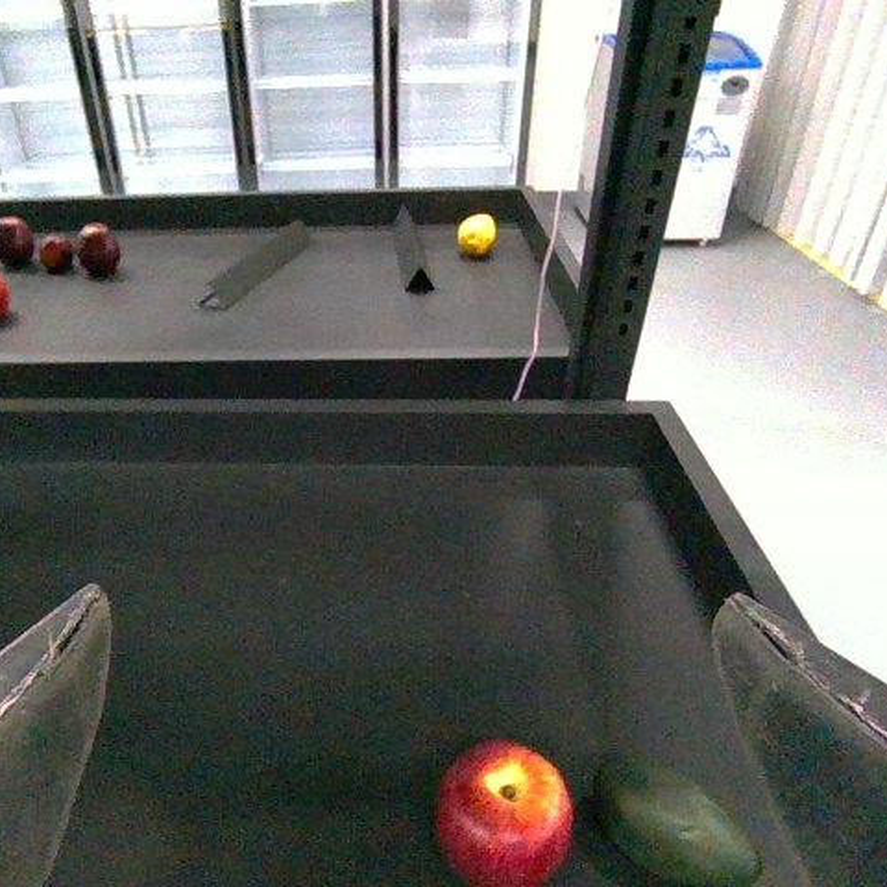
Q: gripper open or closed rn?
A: It's open, with the two fingers wide apart.
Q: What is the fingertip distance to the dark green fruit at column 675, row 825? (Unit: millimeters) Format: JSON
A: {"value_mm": 421}
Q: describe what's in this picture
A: A gripper's two fingers reach over a black tray holding a red apple-like fruit and a dark green oval item, with another black tray of fruit, glass-front display coolers and a white and blue freezer behind.
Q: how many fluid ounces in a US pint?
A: There are 16 US fluid ounces in a US pint.
